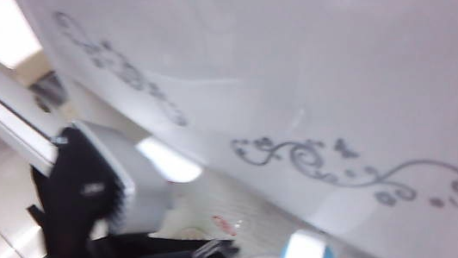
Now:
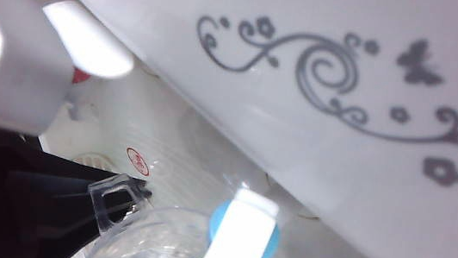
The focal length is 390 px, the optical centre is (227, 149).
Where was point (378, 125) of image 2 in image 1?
[343, 180]
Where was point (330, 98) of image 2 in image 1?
[314, 171]
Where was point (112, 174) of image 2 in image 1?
[206, 241]
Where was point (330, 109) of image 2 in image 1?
[316, 176]
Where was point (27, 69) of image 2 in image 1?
[145, 196]
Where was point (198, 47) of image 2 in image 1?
[236, 155]
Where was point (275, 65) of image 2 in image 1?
[279, 158]
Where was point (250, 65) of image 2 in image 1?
[266, 160]
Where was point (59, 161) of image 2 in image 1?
[166, 241]
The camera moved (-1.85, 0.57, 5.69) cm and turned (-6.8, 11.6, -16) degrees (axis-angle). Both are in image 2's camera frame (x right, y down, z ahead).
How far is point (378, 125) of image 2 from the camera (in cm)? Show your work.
In image 1: (343, 180)
Lens distortion: small
With the camera's turn undone = (343, 180) rotated by (6.8, -11.6, 16) degrees = (255, 153)
Shift in x = 255 - 378 = -123 px
Pixels from centre = 255 - 227 = 28 px
Depth = (focal length * move right - pixels from centre * move ahead) / shift = (390 * (-1.85) - 28 * 5.69) / (-123) = (-721.5 - 159.32) / (-123) = -880.82 / (-123) = 7.2 cm
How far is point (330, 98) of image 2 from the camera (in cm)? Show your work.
In image 1: (314, 171)
Lens distortion: small
With the camera's turn undone = (314, 171) rotated by (6.8, -11.6, 16) degrees = (232, 137)
Shift in x = 232 - 330 = -98 px
Pixels from centre = 232 - 227 = 5 px
Depth = (focal length * move right - pixels from centre * move ahead) / shift = (390 * (-1.85) - 5 * 5.69) / (-98) = (-721.5 - 28.45) / (-98) = -749.95 / (-98) = 7.7 cm
